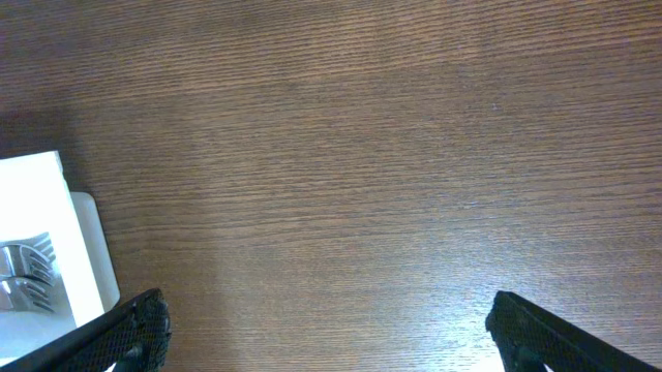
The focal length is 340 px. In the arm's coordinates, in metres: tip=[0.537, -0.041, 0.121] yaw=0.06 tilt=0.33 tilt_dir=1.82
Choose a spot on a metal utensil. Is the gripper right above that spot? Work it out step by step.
Metal utensil: pixel (24, 262)
Where the gripper would land: (341, 217)
Error right in the image: about -0.218 m
Error up in the image: about -0.035 m
Image right, in the arm's axes = (cos(yaw), sin(yaw)) = (cos(0.06), sin(0.06)) = (0.998, 0.060)
Image up, in the arm's axes = (-sin(yaw), cos(yaw)) = (-0.060, 0.998)
Move = error right * image right + error up * image up = -0.218 * (0.998, 0.060) + (-0.035) * (-0.060, 0.998) = (-0.215, -0.048) m
New position = tip + move = (0.537, -0.041) + (-0.215, -0.048) = (0.322, -0.089) m
Distance to move = sqrt((-0.215)^2 + (-0.048)^2) = 0.220 m
Lined up (within 0.02 m)? 0.220 >= 0.02, so no
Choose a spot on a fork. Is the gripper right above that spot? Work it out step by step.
Fork: pixel (24, 293)
Where the gripper would land: (341, 217)
Error right in the image: about -0.220 m
Error up in the image: about -0.057 m
Image right, in the arm's axes = (cos(yaw), sin(yaw)) = (cos(0.06), sin(0.06)) = (0.998, 0.060)
Image up, in the arm's axes = (-sin(yaw), cos(yaw)) = (-0.060, 0.998)
Move = error right * image right + error up * image up = -0.220 * (0.998, 0.060) + (-0.057) * (-0.060, 0.998) = (-0.216, -0.070) m
New position = tip + move = (0.537, -0.041) + (-0.216, -0.070) = (0.321, -0.111) m
Distance to move = sqrt((-0.216)^2 + (-0.070)^2) = 0.227 m
Lined up (within 0.02 m)? 0.227 >= 0.02, so no
